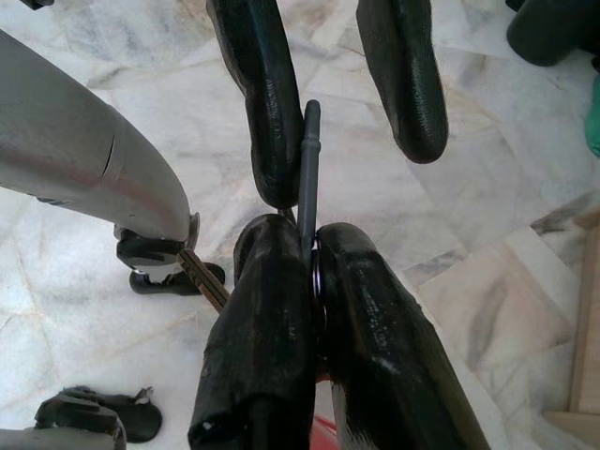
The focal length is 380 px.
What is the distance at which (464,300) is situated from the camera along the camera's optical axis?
2.953 ft

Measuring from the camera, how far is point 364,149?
1.018 metres

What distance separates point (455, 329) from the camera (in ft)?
2.854

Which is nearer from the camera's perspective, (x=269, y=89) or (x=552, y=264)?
(x=269, y=89)

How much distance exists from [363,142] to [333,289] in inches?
39.12

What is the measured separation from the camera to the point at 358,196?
0.956m

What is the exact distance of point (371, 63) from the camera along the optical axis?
11.0 cm

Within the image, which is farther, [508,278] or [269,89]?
[508,278]

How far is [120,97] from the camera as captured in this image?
3.077 feet

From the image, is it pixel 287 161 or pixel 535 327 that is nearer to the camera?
pixel 287 161

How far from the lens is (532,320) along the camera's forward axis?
91.3 centimetres

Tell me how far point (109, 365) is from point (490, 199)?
0.984 metres

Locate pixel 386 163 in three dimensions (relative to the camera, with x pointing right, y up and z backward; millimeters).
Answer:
(232, 152, -1012)

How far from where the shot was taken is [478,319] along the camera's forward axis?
2.917 ft

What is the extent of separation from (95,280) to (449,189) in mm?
874

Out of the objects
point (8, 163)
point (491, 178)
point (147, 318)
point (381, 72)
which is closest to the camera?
point (381, 72)

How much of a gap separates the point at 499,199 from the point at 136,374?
0.970m

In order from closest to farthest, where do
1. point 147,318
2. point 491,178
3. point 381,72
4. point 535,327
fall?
1. point 381,72
2. point 147,318
3. point 535,327
4. point 491,178

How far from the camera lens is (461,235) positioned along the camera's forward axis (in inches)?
37.91

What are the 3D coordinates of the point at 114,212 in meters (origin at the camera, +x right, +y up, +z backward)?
(-0.168, 0.008, -0.343)

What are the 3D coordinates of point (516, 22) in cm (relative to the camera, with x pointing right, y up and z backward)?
(73.7, 67.6, -128.2)

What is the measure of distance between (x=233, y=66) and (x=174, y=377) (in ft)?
2.394

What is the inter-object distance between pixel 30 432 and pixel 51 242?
0.536 metres
